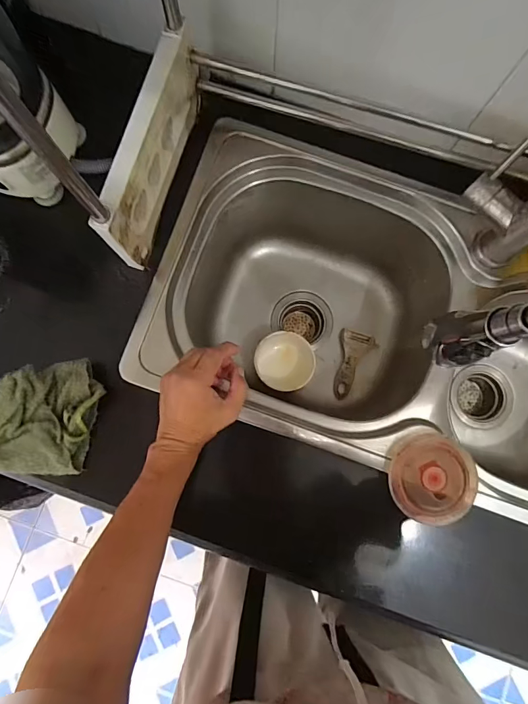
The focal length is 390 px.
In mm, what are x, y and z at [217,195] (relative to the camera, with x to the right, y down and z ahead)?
(-62, -208, 517)

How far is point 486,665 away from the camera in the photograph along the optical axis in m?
1.22

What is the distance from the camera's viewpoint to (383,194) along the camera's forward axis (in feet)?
1.76

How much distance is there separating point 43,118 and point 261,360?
1.347 feet

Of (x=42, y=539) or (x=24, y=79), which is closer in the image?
(x=24, y=79)

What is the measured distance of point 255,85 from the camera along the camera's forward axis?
0.53 meters

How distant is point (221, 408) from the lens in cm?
43.4

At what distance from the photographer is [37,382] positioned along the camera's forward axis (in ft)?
1.45

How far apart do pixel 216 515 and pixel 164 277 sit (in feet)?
2.09

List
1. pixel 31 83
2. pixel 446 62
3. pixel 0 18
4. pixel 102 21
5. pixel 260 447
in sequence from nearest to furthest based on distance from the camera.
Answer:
pixel 0 18, pixel 31 83, pixel 446 62, pixel 102 21, pixel 260 447

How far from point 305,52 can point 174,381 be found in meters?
0.45

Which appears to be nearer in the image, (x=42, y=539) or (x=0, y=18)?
(x=0, y=18)

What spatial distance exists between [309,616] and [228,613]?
0.10 metres

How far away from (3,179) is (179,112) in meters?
0.22

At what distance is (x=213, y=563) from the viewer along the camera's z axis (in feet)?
2.09

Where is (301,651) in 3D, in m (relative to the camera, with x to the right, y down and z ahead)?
(0.040, 0.319, 0.414)

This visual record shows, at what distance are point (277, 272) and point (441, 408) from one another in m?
0.36

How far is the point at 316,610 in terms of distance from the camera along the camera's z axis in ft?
1.52

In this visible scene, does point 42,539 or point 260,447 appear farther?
point 42,539

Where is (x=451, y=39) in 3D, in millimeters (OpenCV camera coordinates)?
(222, -369, 460)

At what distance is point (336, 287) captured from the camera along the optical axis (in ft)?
2.33

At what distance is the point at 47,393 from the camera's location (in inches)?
17.64

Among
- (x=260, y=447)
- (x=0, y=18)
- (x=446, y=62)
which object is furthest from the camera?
(x=260, y=447)
